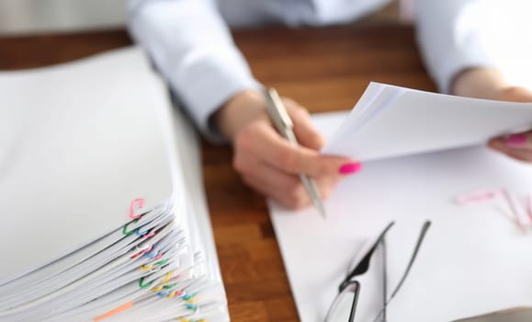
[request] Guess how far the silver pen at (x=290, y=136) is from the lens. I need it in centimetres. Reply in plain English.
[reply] Approximately 65.4 centimetres.
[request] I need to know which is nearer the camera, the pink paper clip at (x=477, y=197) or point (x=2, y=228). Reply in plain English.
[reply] Point (x=2, y=228) sits closer.
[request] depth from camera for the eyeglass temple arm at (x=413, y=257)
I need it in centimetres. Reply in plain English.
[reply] It's roughly 60.3 centimetres from the lens.
